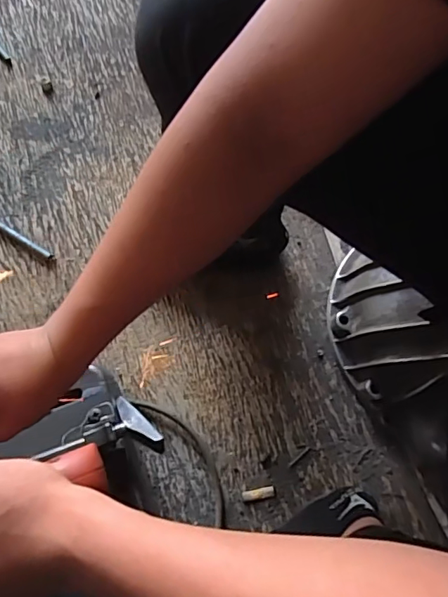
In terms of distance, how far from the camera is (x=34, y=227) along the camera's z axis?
2.377 ft

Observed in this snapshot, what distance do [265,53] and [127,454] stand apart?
491 mm

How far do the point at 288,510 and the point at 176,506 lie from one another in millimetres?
144

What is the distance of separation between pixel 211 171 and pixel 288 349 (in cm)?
47.5

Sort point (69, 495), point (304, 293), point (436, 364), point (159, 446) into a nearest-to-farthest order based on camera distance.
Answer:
point (69, 495) → point (159, 446) → point (436, 364) → point (304, 293)

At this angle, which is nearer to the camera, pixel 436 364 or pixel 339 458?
pixel 436 364

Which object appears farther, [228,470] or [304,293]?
[304,293]

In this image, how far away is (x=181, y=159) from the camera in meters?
0.269

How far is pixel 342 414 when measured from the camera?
2.296 ft

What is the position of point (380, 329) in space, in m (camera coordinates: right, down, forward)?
(0.191, 0.036, 0.631)

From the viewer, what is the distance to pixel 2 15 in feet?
2.643

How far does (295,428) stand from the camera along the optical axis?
69.2 cm

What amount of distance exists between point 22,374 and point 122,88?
2.010 feet

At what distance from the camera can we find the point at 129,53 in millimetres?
815

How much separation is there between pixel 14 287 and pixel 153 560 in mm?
553

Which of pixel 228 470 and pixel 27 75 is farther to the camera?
pixel 27 75

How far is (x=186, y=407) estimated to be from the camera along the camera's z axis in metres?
0.682

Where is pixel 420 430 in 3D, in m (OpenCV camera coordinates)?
(0.245, 0.164, 0.657)

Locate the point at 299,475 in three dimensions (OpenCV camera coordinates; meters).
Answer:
(0.096, 0.230, 0.675)

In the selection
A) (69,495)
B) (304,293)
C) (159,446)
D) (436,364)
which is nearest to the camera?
(69,495)

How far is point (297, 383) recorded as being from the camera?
70.6cm

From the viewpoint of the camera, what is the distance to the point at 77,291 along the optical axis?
0.334 meters
